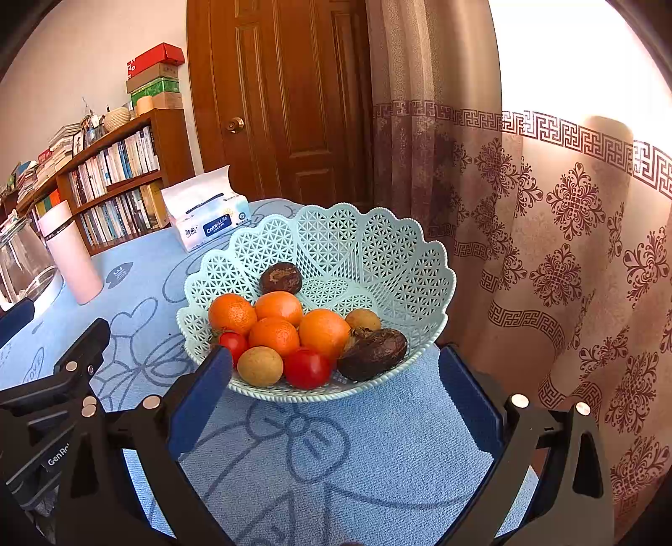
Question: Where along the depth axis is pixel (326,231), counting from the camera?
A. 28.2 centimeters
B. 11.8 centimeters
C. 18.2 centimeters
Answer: A

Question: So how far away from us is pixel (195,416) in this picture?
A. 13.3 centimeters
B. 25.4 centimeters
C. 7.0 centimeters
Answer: C

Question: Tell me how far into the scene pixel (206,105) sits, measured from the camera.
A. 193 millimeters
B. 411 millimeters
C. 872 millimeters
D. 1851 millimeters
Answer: C

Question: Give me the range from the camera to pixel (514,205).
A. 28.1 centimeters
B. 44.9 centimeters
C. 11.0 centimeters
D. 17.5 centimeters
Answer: B

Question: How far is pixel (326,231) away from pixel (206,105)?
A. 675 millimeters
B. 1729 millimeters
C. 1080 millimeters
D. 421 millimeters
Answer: C

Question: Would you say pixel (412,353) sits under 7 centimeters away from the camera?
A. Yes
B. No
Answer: B

